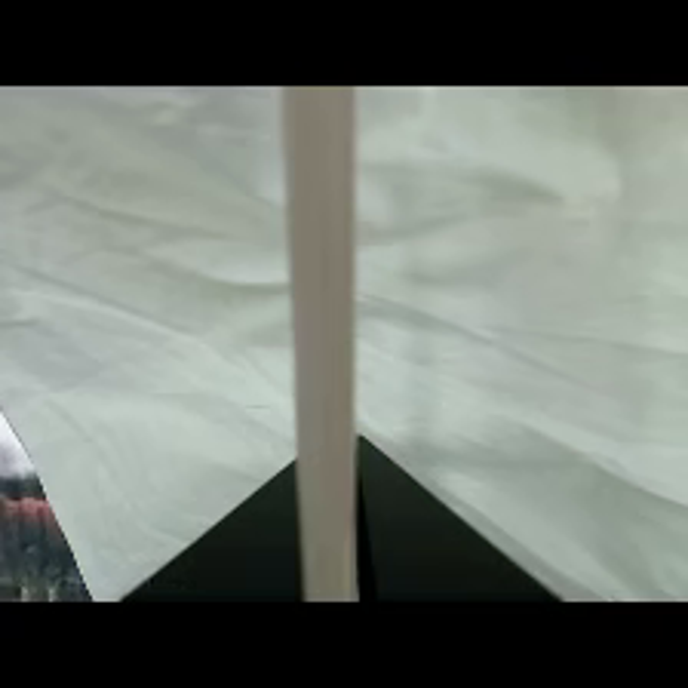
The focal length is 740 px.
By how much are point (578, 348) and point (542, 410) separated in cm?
2.0

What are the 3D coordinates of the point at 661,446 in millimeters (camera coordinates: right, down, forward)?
(95, 25, 206)

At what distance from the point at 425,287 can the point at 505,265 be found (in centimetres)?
2.3

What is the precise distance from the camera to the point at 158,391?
0.229 meters

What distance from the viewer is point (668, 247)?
0.646ft

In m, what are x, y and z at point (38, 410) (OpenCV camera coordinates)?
(-0.090, 0.017, 0.235)

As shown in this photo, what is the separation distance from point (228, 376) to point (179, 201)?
0.054 m

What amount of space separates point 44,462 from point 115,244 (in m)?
0.074

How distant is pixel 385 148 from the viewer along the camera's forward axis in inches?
8.05

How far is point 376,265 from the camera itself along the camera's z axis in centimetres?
21.0

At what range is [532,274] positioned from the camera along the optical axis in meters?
0.203

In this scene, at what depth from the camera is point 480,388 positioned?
0.210 metres

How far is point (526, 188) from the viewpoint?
0.201 metres

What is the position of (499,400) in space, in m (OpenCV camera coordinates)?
(0.051, 0.013, 0.210)

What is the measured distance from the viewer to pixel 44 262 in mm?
227

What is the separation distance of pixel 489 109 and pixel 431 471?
10.3 centimetres

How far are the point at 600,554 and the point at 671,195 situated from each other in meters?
0.101

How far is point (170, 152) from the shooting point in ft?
0.713
